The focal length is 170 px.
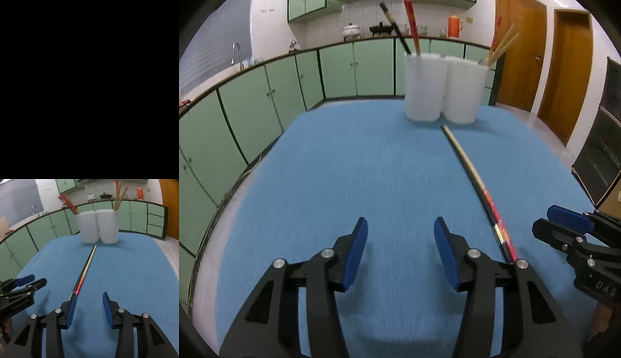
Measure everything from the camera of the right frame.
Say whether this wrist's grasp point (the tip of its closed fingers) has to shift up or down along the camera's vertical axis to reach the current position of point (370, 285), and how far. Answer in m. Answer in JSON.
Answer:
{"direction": "down", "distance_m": 0.046}

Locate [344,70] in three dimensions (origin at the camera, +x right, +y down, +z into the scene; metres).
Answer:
(-0.668, -1.314, 1.619)

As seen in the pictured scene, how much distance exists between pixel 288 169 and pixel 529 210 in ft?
1.06

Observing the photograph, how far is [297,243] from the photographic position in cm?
13.2

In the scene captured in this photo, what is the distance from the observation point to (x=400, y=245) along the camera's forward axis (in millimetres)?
137

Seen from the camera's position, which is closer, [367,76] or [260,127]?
[260,127]

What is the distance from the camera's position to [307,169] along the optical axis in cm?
20.6

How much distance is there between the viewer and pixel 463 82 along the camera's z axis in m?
0.25

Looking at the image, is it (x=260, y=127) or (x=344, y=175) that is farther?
(x=260, y=127)

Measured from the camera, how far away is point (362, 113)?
0.33m

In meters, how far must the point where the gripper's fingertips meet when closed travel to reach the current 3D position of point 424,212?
0.04

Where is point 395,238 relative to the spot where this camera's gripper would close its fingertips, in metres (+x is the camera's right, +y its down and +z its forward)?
(-0.005, 0.016, 0.011)

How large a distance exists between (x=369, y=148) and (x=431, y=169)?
9.5 cm

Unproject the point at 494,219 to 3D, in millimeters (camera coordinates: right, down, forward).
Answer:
(94, 39, 149)

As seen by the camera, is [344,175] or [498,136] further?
[498,136]

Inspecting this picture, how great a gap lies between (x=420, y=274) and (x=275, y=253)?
0.453 feet

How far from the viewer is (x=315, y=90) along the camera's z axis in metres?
1.66

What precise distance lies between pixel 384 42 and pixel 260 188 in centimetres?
189.7

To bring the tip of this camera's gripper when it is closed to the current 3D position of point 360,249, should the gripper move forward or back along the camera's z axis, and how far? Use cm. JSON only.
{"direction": "back", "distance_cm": 3.3}

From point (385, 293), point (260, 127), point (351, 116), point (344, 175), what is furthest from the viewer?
point (260, 127)

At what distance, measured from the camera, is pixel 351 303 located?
99mm

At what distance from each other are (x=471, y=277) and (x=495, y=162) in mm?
199

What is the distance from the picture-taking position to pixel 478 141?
0.848 ft

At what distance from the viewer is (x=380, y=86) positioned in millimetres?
1751

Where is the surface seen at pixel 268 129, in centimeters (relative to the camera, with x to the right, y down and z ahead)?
(-113.0, -44.0, 106.1)

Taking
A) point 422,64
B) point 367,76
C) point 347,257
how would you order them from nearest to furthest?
point 347,257 < point 422,64 < point 367,76
